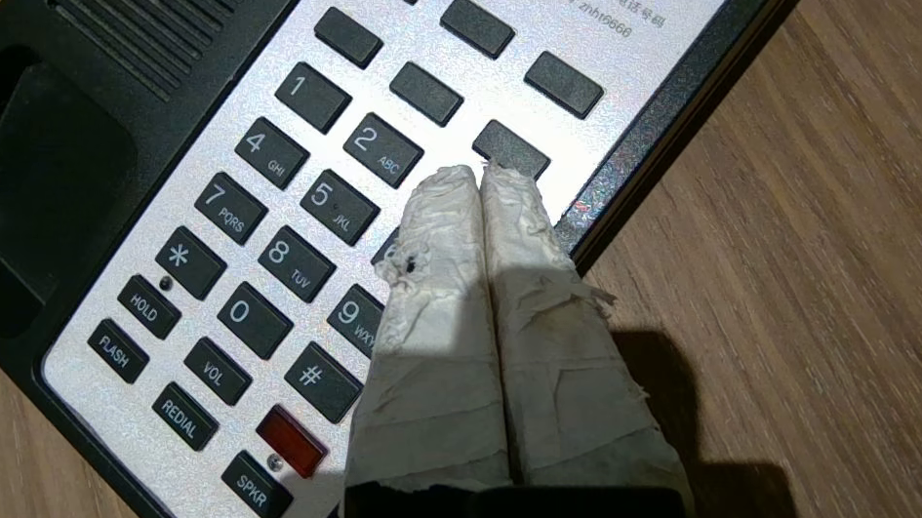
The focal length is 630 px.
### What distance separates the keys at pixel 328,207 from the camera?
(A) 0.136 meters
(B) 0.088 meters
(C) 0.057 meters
A

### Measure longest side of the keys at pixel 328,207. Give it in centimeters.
1.5 centimeters

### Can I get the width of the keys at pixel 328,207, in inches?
0.4 inches

